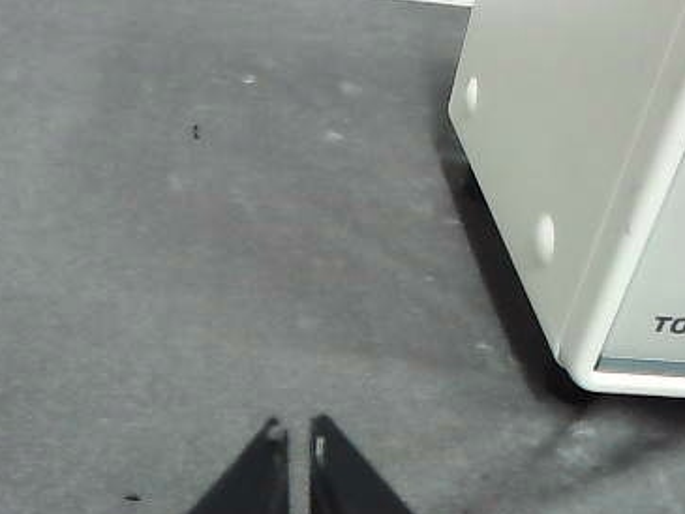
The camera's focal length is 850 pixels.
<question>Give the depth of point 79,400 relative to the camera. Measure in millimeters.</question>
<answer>281</answer>
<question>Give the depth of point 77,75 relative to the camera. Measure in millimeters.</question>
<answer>494</answer>
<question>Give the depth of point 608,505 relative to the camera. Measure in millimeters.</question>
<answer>279</answer>
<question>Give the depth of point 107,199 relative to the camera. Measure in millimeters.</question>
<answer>388</answer>
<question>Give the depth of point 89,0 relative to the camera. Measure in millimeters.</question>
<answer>605</answer>
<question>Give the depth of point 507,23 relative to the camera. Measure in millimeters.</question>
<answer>362</answer>
